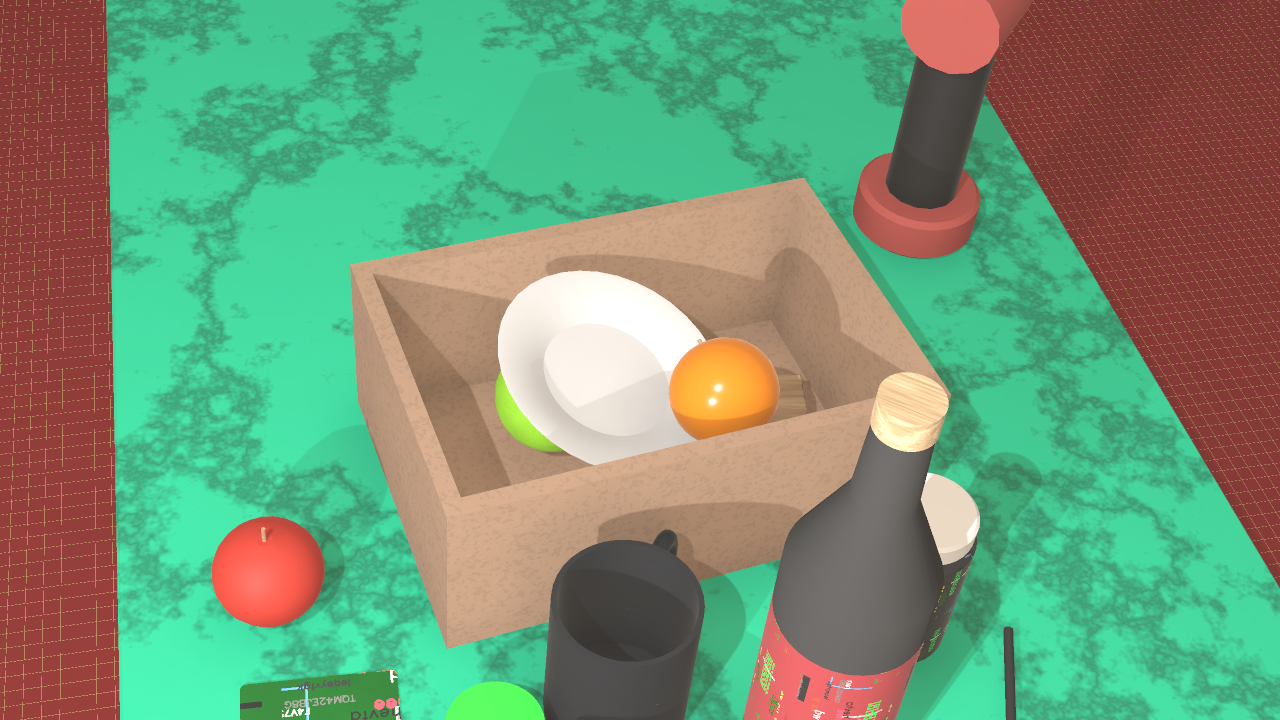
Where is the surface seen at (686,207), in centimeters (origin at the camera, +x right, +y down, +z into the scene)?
(2.9, -9.6, 104.4)

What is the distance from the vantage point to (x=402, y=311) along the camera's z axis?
3.316ft

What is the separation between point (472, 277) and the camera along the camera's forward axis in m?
1.012

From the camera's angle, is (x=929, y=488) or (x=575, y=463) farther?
(x=575, y=463)

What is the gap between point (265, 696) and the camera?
35.88 inches

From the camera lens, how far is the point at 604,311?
1.012 m

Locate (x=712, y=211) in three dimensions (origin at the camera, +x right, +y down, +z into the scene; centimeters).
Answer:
(4.6, -9.4, 105.0)

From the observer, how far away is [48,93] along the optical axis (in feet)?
7.637

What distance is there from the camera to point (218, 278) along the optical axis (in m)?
1.136

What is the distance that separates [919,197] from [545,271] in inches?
12.19

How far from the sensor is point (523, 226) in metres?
1.199

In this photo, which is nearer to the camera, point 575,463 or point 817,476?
point 817,476

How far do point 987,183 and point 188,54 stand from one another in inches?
24.97

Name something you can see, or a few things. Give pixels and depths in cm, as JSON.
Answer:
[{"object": "plate", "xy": [595, 363], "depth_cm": 99.1}, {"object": "mug", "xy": [626, 624], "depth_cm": 93.7}]

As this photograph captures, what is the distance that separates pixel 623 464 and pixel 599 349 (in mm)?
124

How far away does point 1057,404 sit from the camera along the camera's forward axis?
1119 mm

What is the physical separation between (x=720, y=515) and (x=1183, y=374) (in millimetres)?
1347

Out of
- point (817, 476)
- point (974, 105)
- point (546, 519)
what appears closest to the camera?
point (546, 519)
